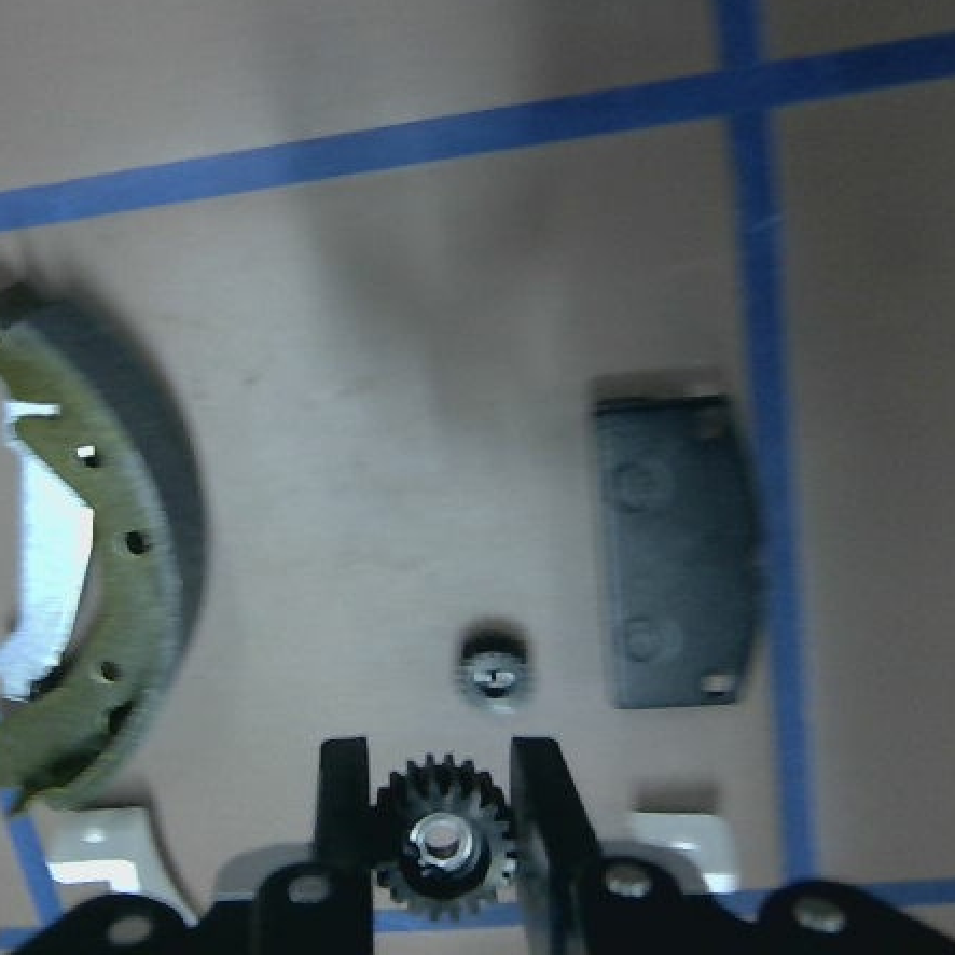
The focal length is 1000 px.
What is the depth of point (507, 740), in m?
0.297
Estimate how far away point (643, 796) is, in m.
0.298
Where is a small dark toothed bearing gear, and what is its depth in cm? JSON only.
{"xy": [445, 809], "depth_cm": 14.3}
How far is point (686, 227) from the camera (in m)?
0.243
